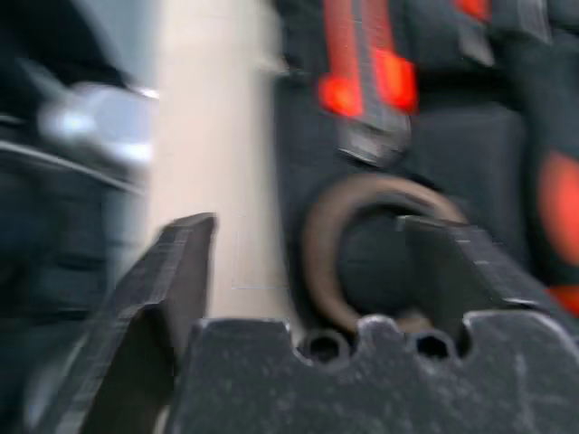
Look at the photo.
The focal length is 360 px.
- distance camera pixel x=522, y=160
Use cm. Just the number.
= 11.3
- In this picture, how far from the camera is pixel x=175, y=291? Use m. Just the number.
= 0.067
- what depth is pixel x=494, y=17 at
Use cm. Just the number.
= 12.8
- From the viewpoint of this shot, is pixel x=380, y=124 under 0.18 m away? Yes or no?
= Yes.
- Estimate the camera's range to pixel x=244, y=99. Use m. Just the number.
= 0.167
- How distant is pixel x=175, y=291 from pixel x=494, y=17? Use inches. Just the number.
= 5.5
